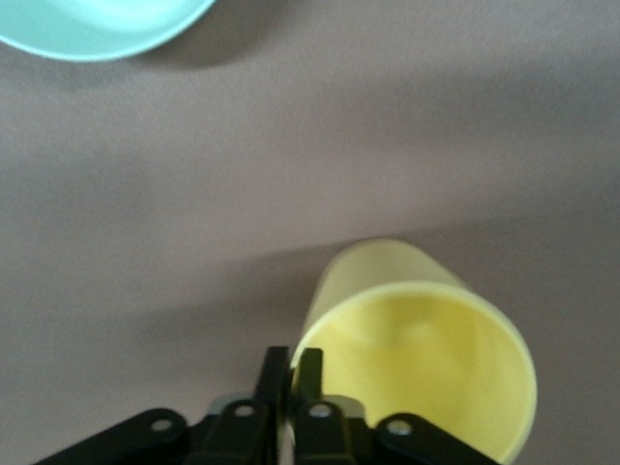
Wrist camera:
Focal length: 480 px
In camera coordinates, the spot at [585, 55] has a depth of 188 mm.
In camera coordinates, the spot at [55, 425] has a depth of 247 mm.
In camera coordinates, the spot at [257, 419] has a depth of 118 mm.
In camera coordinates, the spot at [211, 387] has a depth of 239 mm.
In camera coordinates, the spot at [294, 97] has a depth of 196 mm.
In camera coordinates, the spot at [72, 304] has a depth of 227 mm.
